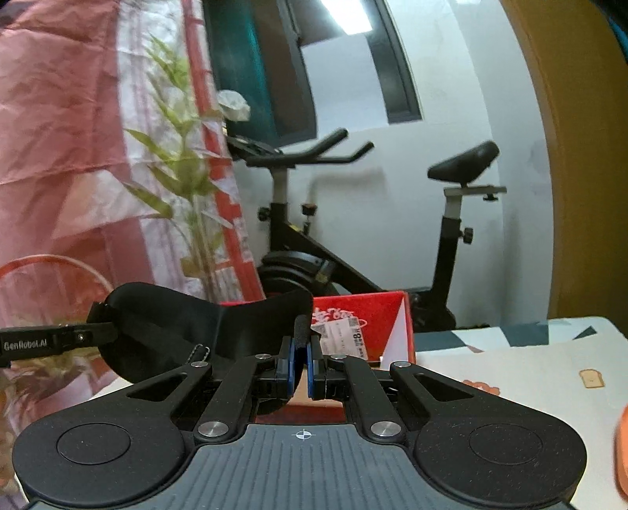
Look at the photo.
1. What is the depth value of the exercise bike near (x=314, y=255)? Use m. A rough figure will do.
About 1.03 m from the camera.
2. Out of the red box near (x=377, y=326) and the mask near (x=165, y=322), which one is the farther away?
The red box is deeper.
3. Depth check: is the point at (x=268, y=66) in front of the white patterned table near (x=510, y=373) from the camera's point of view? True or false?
False.
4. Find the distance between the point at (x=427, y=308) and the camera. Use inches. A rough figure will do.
About 36 in from the camera.
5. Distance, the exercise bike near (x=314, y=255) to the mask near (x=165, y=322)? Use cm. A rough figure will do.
Looks like 83 cm.
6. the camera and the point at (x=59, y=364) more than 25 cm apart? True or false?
True.
